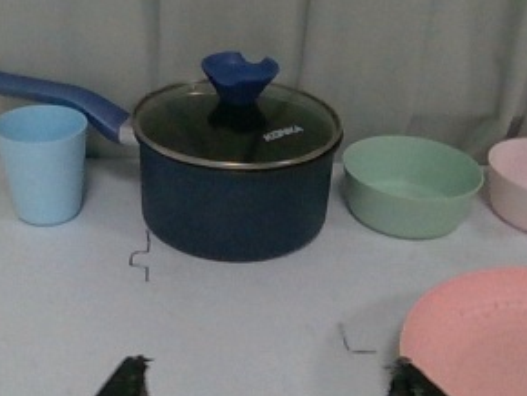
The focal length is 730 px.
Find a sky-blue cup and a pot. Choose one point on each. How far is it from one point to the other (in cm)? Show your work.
Sky-blue cup: pixel (60, 168), depth ≈ 58.5 cm
Pot: pixel (242, 209), depth ≈ 53.8 cm
Difference in the image plane ≈ 14.7 cm
Depth difference = 58.5 − 53.8 = 4.7 cm
Straight-line distance = √(difference in the image plane² + depth difference²) = √(14.7² + 4.7²) = 15.4 cm
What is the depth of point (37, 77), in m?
0.648
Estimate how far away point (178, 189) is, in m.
0.547
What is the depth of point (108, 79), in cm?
65.2
